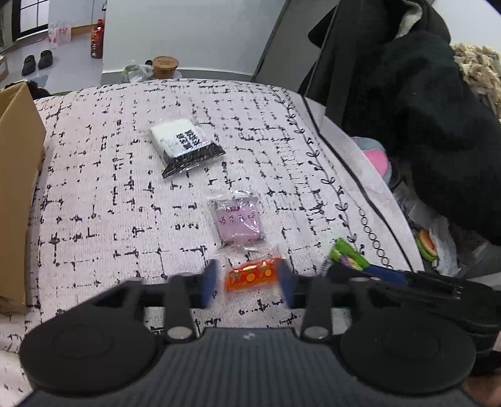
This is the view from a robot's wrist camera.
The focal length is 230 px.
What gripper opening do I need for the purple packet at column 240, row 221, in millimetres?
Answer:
approximately 41 millimetres
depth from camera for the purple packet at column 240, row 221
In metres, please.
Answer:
approximately 0.204 metres
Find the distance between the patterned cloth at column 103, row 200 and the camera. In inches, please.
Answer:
approximately 7.6 inches
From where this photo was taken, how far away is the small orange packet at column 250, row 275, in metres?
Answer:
approximately 0.185 metres
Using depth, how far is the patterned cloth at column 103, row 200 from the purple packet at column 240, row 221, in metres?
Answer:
approximately 0.132 metres
